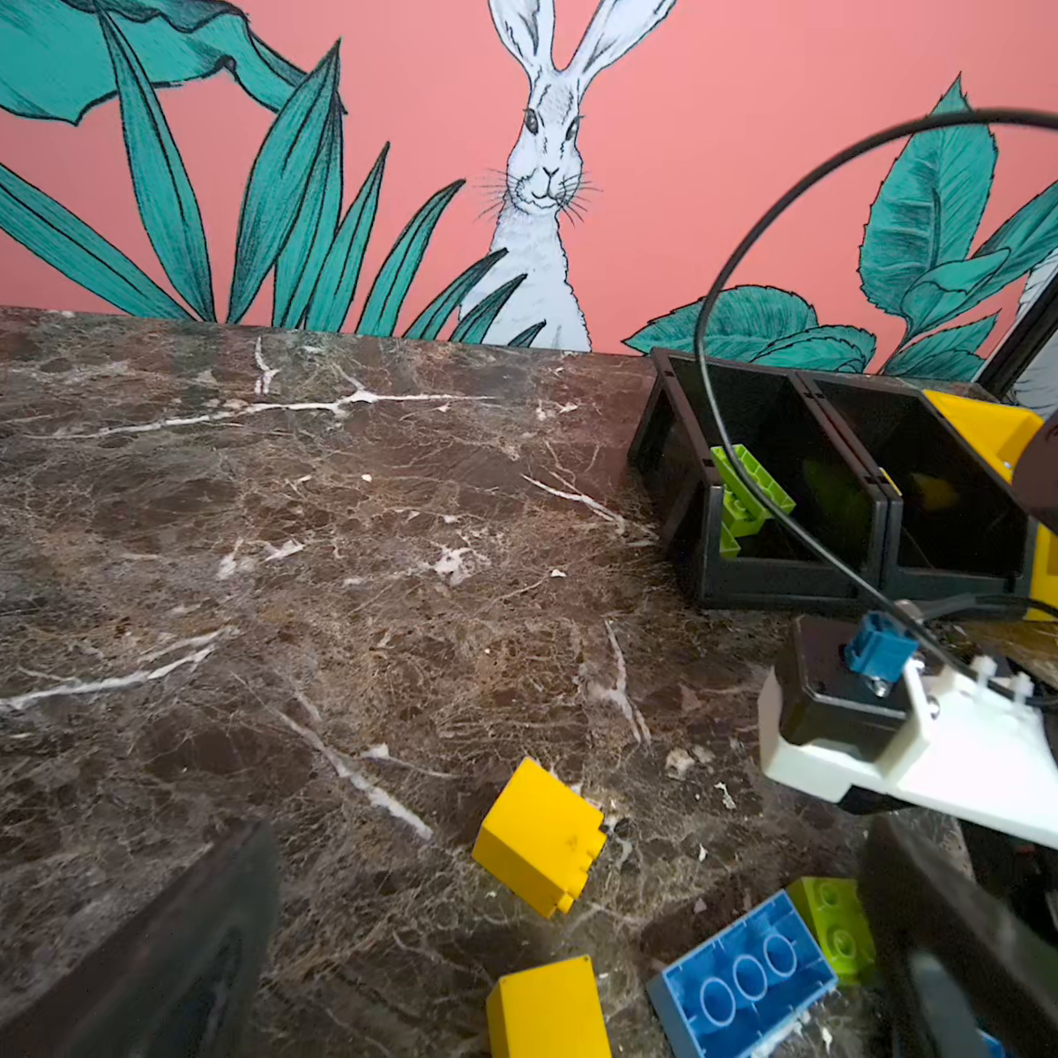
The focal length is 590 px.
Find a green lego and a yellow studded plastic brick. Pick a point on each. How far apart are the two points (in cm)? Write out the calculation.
Green lego: pixel (829, 905), depth ≈ 24.4 cm
Yellow studded plastic brick: pixel (540, 839), depth ≈ 22.6 cm
Offset across the image ≈ 12.3 cm
Depth offset = 24.4 - 22.6 = 1.8 cm
Total distance = √(offset across the image² + depth offset²) = √(12.3² + 1.8²) = 12.4 cm
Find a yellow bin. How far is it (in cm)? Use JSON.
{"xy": [994, 428], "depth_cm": 51.5}
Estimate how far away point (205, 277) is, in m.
0.473
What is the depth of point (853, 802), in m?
0.211
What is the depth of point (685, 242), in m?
0.574
